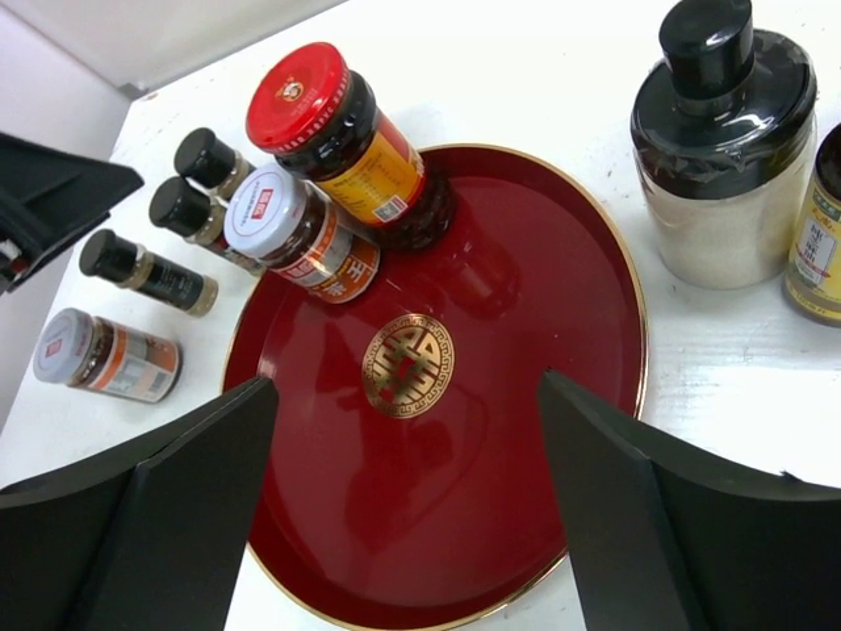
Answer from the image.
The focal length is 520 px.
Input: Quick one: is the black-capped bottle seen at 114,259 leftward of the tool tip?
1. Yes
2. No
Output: 1
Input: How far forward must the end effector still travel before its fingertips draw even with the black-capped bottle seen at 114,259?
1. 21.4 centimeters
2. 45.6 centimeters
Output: 1
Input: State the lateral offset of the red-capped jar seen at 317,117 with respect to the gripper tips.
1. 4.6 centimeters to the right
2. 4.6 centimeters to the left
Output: 2
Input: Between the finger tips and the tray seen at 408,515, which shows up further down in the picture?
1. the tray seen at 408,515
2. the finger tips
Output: 1
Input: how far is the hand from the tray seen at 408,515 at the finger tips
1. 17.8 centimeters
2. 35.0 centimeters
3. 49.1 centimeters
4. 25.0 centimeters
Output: 1
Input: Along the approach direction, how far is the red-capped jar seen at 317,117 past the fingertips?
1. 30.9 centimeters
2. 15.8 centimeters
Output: 2
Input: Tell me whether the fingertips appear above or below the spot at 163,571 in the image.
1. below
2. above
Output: 2
